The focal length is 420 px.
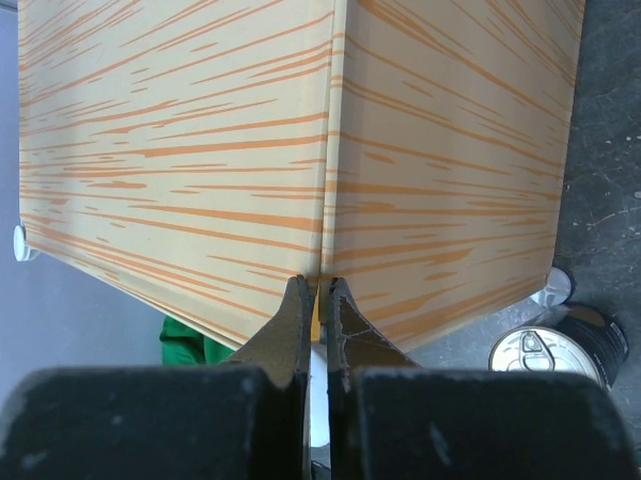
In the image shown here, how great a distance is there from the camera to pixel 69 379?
0.033 m

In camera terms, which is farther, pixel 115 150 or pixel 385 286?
pixel 115 150

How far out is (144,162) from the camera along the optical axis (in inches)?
9.10

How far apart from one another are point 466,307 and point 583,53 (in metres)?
0.263

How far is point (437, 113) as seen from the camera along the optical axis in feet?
0.609

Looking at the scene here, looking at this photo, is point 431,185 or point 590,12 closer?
point 431,185

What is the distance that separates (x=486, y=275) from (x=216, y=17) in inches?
7.99

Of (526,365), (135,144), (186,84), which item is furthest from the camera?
(526,365)

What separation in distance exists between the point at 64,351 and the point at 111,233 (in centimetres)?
60.5

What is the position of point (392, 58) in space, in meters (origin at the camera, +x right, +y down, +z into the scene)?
(0.027, -0.068, 0.156)

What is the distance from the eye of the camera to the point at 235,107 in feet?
0.571

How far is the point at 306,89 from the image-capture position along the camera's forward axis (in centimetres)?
14.6

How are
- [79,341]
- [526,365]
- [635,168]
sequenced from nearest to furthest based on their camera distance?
[526,365]
[635,168]
[79,341]

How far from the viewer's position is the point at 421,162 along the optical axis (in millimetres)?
180

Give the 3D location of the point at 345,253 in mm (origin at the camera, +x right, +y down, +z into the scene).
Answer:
(9, 5, 151)

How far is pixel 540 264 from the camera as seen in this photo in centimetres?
33.7

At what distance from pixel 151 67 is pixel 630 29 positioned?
0.357 meters

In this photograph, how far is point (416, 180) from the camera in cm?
17.9

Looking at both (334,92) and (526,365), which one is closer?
(334,92)

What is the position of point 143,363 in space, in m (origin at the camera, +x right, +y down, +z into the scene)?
(-0.354, 0.247, 0.833)

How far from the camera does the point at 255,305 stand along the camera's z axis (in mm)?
166

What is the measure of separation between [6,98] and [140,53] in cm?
61.2

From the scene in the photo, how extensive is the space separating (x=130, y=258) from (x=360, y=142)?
6.44 inches
